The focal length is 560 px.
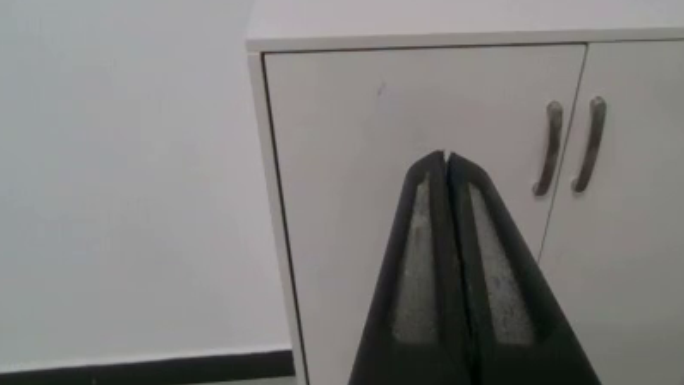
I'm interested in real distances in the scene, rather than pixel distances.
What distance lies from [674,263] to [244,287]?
656 millimetres

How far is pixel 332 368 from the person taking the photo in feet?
2.10

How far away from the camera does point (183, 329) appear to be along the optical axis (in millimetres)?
1023

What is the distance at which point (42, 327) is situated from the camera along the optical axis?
1.01 metres

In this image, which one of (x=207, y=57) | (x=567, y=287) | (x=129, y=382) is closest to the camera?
(x=567, y=287)

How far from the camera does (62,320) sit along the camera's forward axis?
1.00 metres

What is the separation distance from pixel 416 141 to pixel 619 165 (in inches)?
7.74

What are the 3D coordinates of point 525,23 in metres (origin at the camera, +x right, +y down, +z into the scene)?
(0.141, -0.130, 0.421)

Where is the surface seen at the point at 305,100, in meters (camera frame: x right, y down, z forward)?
(-0.027, -0.070, 0.435)

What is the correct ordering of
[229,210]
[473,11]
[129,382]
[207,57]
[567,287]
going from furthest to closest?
[129,382]
[229,210]
[207,57]
[567,287]
[473,11]

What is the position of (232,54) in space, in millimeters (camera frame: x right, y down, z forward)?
(-134, -173, 723)

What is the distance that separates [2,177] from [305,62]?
0.60 m

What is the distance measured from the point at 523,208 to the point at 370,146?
166 millimetres

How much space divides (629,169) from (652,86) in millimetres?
84

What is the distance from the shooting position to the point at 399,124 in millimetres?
455

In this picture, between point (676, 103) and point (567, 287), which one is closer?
point (676, 103)

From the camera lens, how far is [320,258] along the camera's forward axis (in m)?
0.53

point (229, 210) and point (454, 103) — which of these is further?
point (229, 210)

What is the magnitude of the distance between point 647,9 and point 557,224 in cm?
20.8

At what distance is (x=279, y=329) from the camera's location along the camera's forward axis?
1.04m

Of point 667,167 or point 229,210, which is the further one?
point 229,210

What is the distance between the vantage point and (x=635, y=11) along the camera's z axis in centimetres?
44.1

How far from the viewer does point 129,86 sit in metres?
0.75
